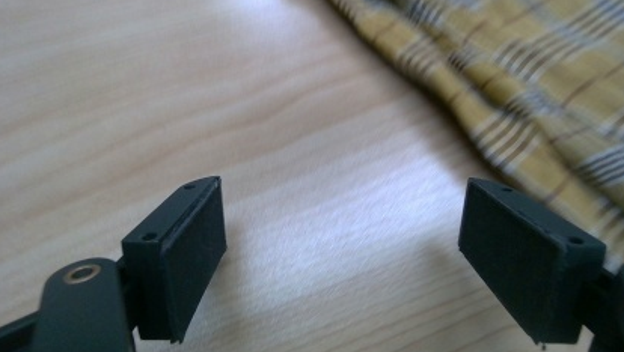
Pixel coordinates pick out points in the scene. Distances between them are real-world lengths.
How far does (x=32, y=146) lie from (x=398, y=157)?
0.464 ft

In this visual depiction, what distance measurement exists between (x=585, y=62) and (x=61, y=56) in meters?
0.240

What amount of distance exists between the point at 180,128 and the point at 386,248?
0.091 m

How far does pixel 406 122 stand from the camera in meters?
0.132

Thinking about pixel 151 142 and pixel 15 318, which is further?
pixel 151 142

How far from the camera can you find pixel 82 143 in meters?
0.127

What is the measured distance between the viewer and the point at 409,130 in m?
0.131

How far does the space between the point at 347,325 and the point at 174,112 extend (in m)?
0.105

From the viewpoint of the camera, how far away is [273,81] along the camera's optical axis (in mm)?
143

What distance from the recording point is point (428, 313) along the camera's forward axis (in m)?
0.098

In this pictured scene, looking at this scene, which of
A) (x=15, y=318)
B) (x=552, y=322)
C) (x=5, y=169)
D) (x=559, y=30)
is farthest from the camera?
(x=559, y=30)

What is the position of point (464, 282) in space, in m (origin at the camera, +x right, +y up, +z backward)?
(0.049, -0.034, -0.103)

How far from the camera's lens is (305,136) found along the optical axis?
0.423ft

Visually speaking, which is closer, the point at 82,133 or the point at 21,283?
the point at 21,283

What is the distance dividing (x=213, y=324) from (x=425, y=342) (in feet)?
0.206

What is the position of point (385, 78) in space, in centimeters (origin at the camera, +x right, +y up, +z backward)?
(3.2, 4.3, -14.4)

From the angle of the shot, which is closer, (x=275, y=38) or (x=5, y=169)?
(x=5, y=169)

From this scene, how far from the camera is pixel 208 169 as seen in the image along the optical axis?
12.2cm

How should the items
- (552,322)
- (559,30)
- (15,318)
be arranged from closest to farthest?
(552,322), (15,318), (559,30)

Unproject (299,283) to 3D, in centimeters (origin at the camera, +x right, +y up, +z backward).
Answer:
(-0.4, -3.4, -10.2)

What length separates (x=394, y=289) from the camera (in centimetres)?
10.2

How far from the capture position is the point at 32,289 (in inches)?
3.99

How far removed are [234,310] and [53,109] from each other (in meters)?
0.115
